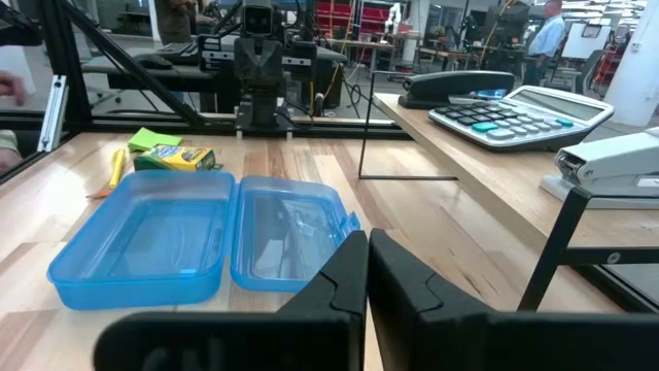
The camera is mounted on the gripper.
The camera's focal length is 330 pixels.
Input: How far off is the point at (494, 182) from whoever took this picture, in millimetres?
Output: Approximately 252 millimetres.
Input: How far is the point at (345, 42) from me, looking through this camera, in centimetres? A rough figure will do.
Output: Looks like 426 centimetres.
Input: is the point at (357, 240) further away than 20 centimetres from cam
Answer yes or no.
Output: no
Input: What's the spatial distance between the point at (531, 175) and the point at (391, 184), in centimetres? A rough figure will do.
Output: About 32 centimetres, straight-line.
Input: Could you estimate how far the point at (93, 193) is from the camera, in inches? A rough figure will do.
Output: Depth: 18 inches.
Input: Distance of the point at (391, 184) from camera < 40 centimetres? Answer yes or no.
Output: no
